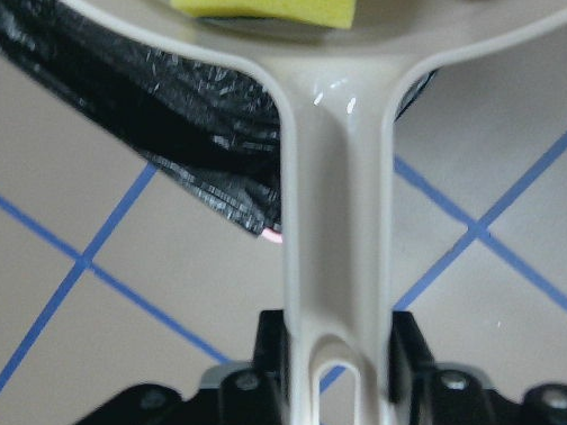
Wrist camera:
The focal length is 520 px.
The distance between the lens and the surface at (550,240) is 16.0 inches.
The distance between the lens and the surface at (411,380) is 4.7 inches.
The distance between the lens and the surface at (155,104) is 15.2 inches.
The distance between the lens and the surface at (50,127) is 16.9 inches.
